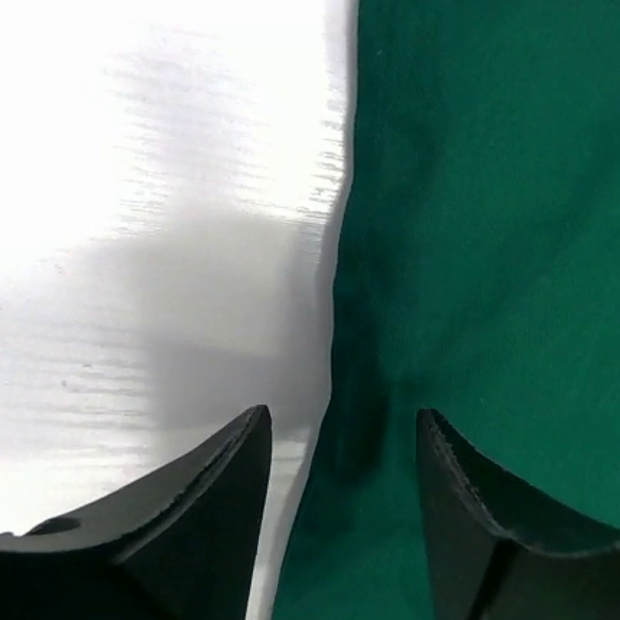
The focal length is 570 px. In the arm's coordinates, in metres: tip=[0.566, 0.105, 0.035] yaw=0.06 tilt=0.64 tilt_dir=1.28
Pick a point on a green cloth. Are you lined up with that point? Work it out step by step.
Green cloth: pixel (584, 253)
Spot straight below the gripper: (341, 410)
Error right in the image ≈ 0.069 m
Error up in the image ≈ 0.040 m
Image right, in the arm's axes = (cos(yaw), sin(yaw)) = (cos(0.06), sin(0.06)) = (0.998, 0.060)
Image up, in the arm's axes = (-sin(yaw), cos(yaw)) = (-0.060, 0.998)
Move = error right × image right + error up × image up = 0.069 × (0.998, 0.060) + 0.040 × (-0.060, 0.998) = (0.066, 0.044) m
New position = tip + move = (0.566, 0.105) + (0.066, 0.044) = (0.632, 0.149) m
Length of the move = √(0.066² + 0.044²) = 0.079 m
Lined up (within 0.02 m)? 0.079 ≥ 0.02, so no
